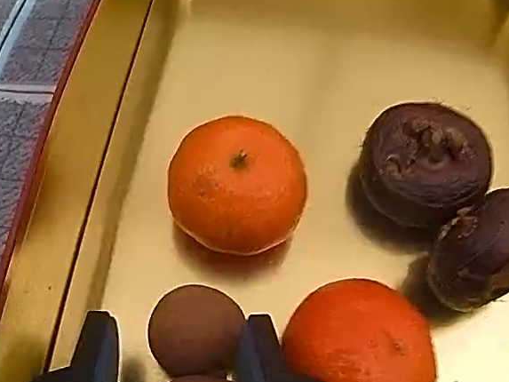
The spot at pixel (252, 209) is 1.0 inches above the tabletop.
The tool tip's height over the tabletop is 0.8 inches.
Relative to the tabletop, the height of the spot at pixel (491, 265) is 1.2 inches.
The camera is 6.0 inches above the tabletop.
